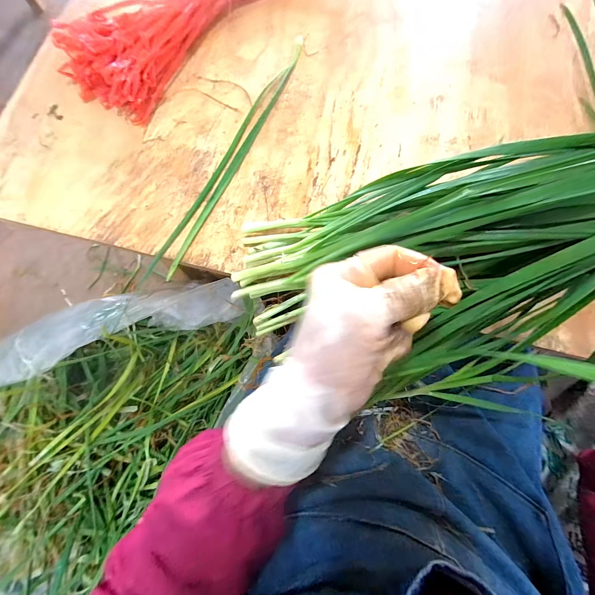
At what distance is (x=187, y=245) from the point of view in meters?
0.29

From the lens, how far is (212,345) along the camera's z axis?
49.6 cm

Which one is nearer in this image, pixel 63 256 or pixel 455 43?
pixel 455 43

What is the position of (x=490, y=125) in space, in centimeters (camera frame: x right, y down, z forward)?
(22.0, -19.6, 32.7)

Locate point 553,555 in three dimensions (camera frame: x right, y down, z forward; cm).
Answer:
(24.3, 24.4, 27.2)

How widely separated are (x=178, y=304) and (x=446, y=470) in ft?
1.30

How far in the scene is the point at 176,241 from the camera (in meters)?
0.29

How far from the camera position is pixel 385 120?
1.070ft

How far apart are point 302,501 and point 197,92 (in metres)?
0.46

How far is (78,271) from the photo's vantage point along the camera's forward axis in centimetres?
83.5

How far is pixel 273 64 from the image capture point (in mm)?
341

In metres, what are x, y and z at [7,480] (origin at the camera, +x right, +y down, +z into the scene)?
(-0.421, 0.266, 0.416)

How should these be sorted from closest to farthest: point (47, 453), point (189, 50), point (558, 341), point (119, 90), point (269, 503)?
point (269, 503) → point (558, 341) → point (119, 90) → point (189, 50) → point (47, 453)

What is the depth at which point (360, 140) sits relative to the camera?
321 millimetres

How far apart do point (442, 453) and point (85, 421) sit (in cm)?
51.4

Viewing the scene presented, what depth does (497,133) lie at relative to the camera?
1.066 feet

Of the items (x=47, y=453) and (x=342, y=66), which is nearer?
(x=342, y=66)

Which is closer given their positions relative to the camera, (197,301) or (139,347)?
(197,301)

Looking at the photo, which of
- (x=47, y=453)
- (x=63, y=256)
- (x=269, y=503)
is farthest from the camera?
(x=63, y=256)

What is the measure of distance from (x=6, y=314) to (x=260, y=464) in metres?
1.04

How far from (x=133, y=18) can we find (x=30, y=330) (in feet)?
1.29

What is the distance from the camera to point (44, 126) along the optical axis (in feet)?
1.04

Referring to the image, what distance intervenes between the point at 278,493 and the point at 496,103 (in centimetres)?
45.2
